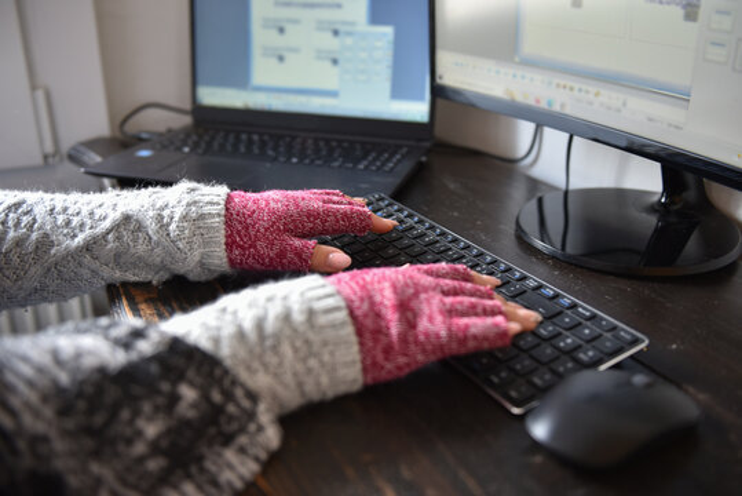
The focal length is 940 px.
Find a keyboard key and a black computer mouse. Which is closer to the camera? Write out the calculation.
Keyboard key: pixel (538, 305), depth ≈ 69.6 cm
Black computer mouse: pixel (609, 416), depth ≈ 56.8 cm
Comparison: 56.8 < 69.6
Answer: black computer mouse
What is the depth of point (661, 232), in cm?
82.9
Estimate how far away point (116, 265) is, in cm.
74.7
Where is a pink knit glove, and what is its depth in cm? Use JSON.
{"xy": [419, 316], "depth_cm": 63.5}
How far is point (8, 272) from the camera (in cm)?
72.5
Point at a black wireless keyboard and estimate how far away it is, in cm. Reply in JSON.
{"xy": [529, 350], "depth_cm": 64.7}
